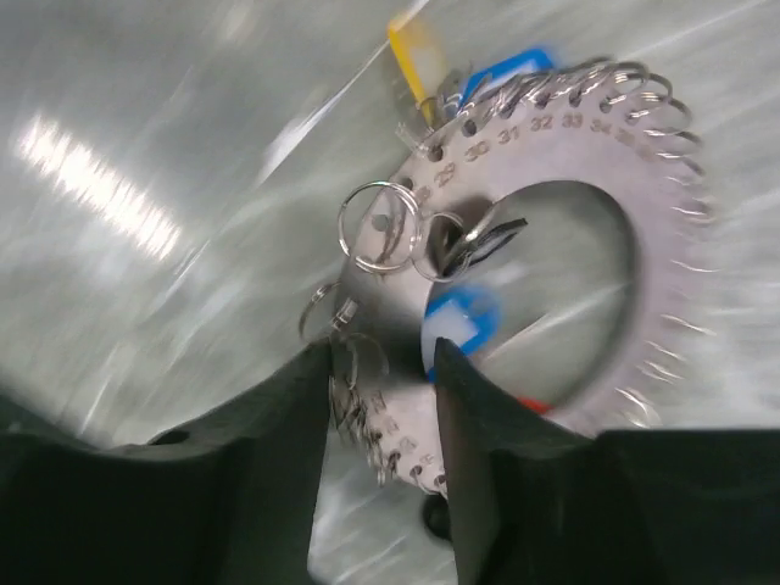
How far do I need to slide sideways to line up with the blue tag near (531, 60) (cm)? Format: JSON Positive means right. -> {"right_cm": 4.7}
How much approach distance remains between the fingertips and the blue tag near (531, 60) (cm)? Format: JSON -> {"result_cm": 7.2}
